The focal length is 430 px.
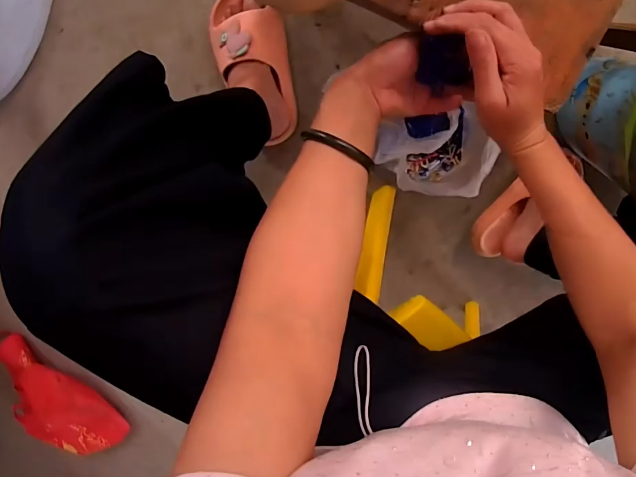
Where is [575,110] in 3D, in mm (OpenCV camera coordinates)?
(397, -216, 568)

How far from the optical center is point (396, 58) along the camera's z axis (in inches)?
14.05

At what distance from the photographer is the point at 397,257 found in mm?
785

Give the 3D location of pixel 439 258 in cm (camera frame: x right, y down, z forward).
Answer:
(22.8, 3.8, 78.0)

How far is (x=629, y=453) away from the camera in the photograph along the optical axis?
0.214m

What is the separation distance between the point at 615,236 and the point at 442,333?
0.861ft

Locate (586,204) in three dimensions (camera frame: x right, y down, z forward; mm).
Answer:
(220, -32, 302)

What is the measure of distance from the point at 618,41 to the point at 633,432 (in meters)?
0.509

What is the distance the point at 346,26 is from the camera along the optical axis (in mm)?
609

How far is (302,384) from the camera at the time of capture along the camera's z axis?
10.23 inches

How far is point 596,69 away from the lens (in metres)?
0.537

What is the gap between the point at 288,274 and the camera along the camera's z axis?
11.44 inches

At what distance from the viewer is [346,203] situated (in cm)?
33.2

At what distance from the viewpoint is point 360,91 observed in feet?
1.195
